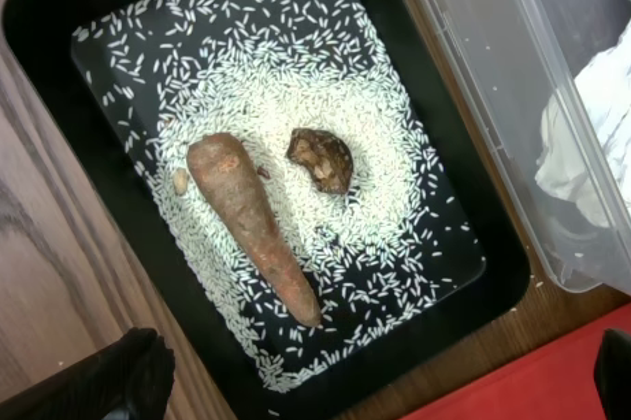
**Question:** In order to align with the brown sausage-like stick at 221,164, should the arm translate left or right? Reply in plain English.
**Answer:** Measured against the claw, the brown sausage-like stick at 221,164 lies left.

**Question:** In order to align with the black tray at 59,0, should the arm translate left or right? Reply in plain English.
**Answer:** Measured against the claw, the black tray at 59,0 lies left.

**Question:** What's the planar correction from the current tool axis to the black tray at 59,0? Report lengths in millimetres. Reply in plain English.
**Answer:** The in-plane displacement from the gripper axis to the black tray at 59,0 amounts to 167 millimetres to the left and 63 millimetres up.

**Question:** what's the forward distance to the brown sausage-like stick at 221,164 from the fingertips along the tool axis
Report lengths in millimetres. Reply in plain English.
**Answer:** Measured along the approach axis, the fingertips are short of the brown sausage-like stick at 221,164 by 145 millimetres.

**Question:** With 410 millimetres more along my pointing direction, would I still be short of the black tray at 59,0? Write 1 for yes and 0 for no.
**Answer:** 0

